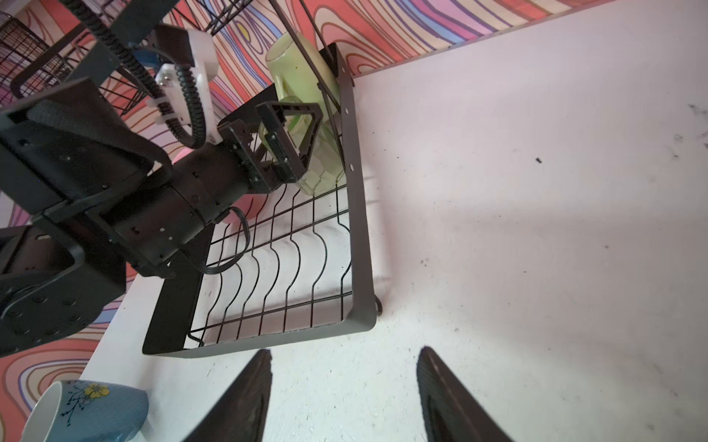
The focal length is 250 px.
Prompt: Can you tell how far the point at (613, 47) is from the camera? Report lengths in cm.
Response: 24.2 cm

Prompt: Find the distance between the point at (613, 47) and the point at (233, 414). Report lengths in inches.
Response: 15.8 in

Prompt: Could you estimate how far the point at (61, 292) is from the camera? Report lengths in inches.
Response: 6.4 in

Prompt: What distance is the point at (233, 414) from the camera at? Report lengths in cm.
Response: 6.4 cm

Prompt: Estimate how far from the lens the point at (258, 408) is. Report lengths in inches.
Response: 3.1 in

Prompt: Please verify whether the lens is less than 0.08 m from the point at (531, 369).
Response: no

